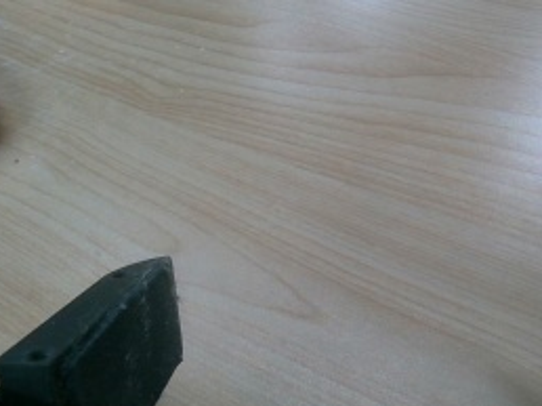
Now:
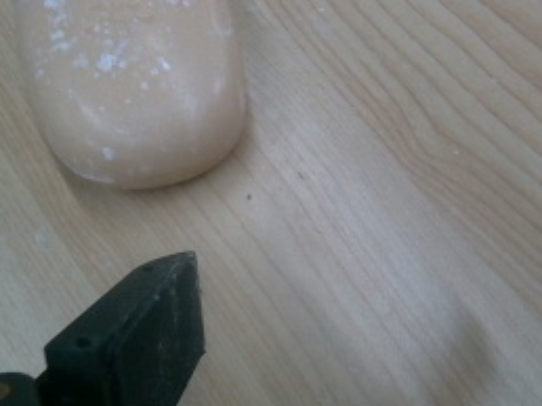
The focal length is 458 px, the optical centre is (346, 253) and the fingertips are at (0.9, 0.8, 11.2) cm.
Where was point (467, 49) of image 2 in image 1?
[178, 40]
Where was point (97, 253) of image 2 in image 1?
out of view
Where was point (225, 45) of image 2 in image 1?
out of view
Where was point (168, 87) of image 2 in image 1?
out of view
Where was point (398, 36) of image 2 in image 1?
[124, 48]
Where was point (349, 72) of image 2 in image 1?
[88, 74]
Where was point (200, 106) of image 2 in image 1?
out of view
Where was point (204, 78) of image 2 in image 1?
out of view
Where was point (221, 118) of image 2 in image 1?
out of view
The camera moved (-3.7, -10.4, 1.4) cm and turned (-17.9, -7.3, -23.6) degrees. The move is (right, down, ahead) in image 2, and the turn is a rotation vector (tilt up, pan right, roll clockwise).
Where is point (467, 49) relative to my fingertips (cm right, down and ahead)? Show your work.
In image 1: (178, 40)
Lens distortion: small
Without the rotation = (178, 40) rotated by (17.9, 7.3, 23.6) degrees = (360, -212)
Parallax in y = -212 - 49 = -261 px
Pixels from centre = -212 - 253 = -465 px
Depth = (focal length × move down - pixels from centre × move ahead) / parallax = (458 × (-10.4) - (-465) × 1.4) / (-261) = (-4763.2 - (-651)) / (-261) = -4112.2 / (-261) = 15.8 cm
Right of the camera = (x - centre x) × depth / focal length = (467 - 346) × 15.8 / 458 = 4.2 cm
Down from the camera = (y - centre y) × depth / focal length = (49 - 253) × 15.8 / 458 = -7.0 cm
From the fingertips = (right, down, depth) - fingertips = (4.2, -7.0, 15.8) - (0.9, 0.8, 11.2) = (3.3, -7.8, 4.6) cm
Between the fingers? no
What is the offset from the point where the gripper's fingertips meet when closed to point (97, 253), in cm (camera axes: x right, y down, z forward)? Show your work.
In image 1: out of view, so can't triangulate
Depth by eye ≈ 12.5 cm
Right of the camera = (x - centre x) × depth / focal length = (97 - 346) × 12.5 / 458 = -6.8 cm
Down from the camera = (y - centre y) × depth / focal length = (253 - 253) × 12.5 / 458 = 0.0 cm
From the fingertips = (right, down, depth) - fingertips = (-6.8, 0.0, 12.5) - (0.9, 0.8, 11.2) = (-7.7, -0.8, 1.3) cm
Between the fingers? no
